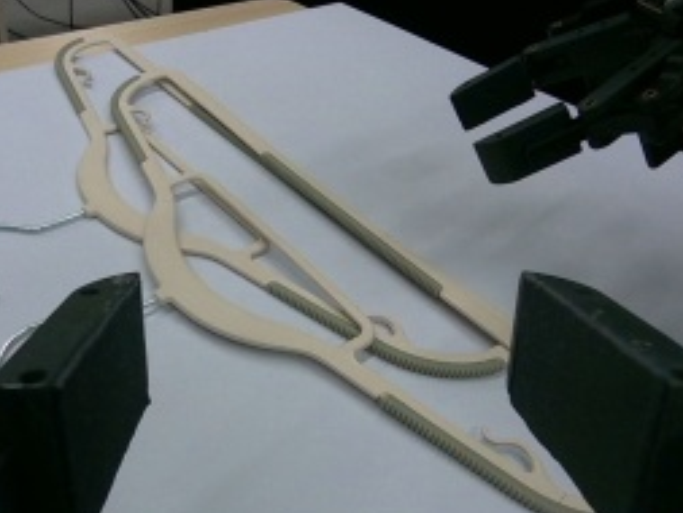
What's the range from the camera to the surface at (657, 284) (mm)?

About 373 mm

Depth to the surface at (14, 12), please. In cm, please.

About 200.0 cm

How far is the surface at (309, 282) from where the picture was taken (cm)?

About 31.0 cm

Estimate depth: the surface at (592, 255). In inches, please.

About 15.1 in

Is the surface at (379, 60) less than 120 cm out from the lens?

Yes

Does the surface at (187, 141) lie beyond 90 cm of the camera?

No

